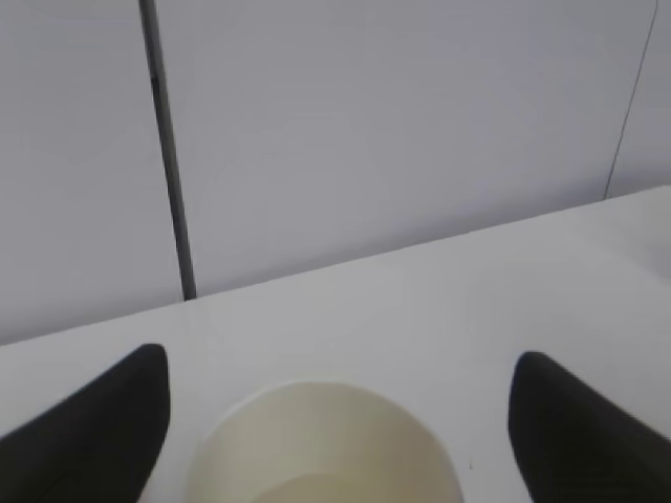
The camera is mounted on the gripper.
<question>How far must the arm move sideways so the gripper is aligned with the paper cup near (x=327, y=445)?</question>
<answer>left by 0.5 cm</answer>
<question>how far do I still have to push forward to be even with the paper cup near (x=327, y=445)</question>
<answer>about 3.3 cm</answer>
<question>by how far is the paper cup near (x=327, y=445) above or below the gripper axis in the wrist cam image</question>
<answer>down by 5.3 cm</answer>
